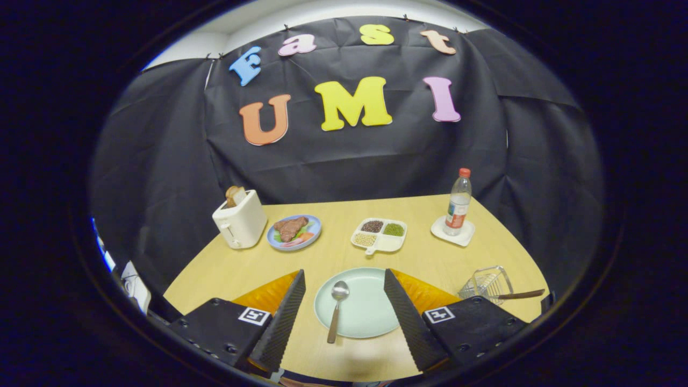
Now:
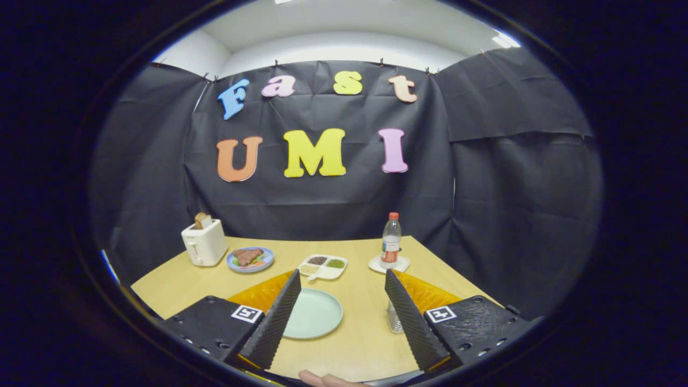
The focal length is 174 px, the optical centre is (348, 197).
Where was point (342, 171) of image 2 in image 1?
[388, 119]
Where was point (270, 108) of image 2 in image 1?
[292, 66]
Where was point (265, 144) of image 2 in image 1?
[295, 100]
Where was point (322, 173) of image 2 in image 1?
[365, 123]
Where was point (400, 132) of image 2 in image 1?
[446, 81]
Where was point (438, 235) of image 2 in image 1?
[491, 192]
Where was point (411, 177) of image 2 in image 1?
[463, 128]
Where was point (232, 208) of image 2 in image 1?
[268, 173]
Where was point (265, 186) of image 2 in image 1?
[301, 144]
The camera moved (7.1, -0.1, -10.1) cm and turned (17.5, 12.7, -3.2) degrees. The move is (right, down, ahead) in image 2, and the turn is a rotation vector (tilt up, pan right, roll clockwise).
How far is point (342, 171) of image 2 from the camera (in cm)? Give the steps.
In image 1: (388, 119)
Lens distortion: too large to triangulate
Estimated depth ≈ 99.7 cm
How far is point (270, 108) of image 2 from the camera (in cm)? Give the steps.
In image 1: (292, 66)
Lens distortion: too large to triangulate
Estimated depth ≈ 86.9 cm
